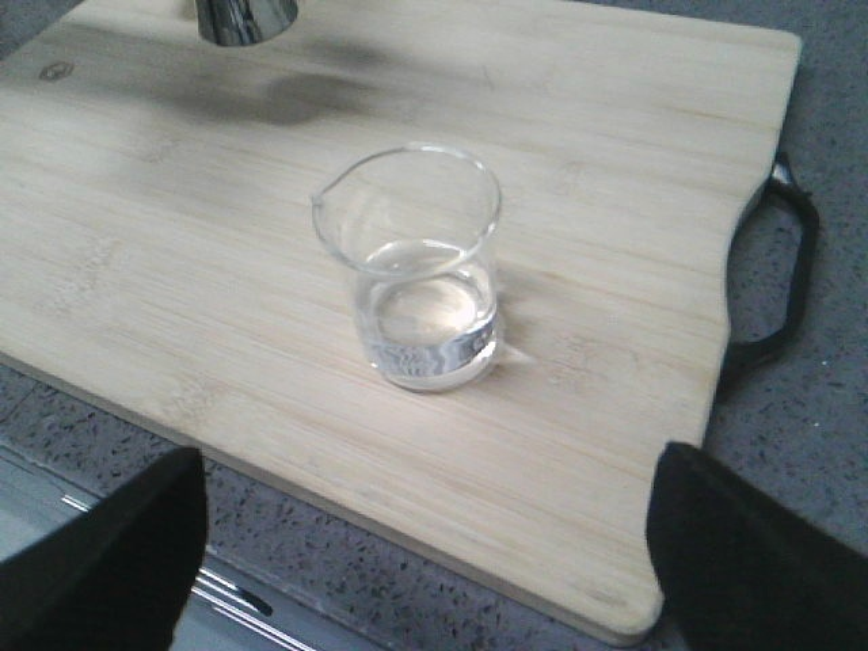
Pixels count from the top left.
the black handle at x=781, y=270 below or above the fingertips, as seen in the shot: above
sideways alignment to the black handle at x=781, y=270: right 12.7 cm
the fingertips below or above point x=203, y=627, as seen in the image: above
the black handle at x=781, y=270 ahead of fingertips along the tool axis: 13.4 cm
